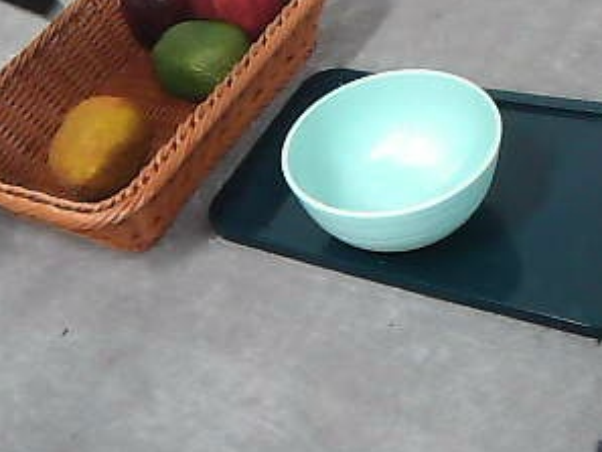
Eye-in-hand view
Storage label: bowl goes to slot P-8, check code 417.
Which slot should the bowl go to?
Slot P-8
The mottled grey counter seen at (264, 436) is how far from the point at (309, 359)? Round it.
approximately 0.05 m
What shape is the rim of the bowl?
The rim of the bowl is round.
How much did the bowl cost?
Can't tell from the photo
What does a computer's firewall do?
Filters network traffic
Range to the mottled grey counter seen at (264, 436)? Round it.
approximately 0.46 m
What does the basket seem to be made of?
Woven wicker or a similar material
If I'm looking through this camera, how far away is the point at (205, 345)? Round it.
approximately 0.51 m
